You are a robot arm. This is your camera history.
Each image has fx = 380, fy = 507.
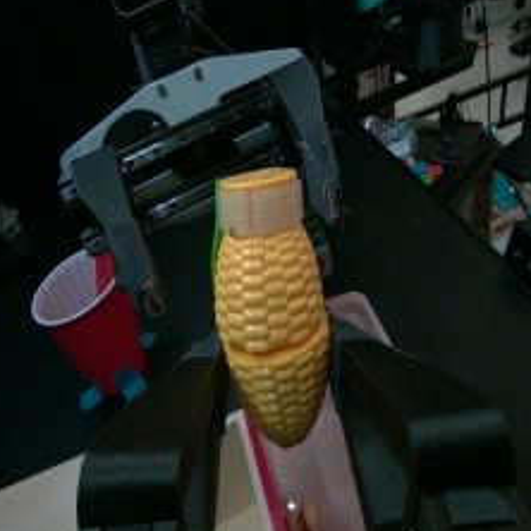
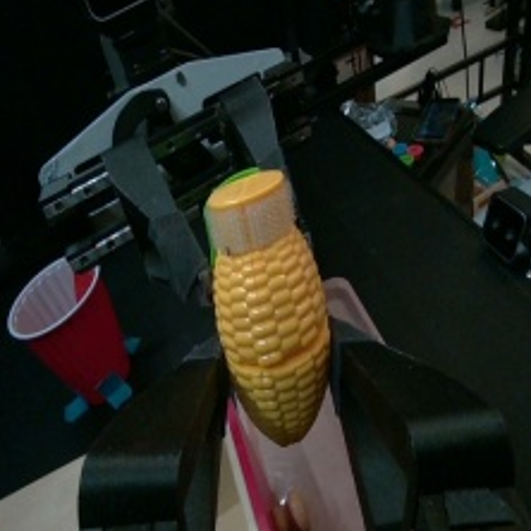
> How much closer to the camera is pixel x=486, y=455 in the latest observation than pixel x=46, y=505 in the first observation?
139 millimetres
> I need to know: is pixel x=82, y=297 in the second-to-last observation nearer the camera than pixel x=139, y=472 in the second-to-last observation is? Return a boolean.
false
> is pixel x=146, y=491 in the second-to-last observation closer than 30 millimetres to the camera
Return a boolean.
false
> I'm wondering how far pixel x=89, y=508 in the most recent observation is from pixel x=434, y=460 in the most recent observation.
approx. 66 millimetres
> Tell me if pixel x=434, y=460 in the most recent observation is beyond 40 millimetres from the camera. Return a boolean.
true
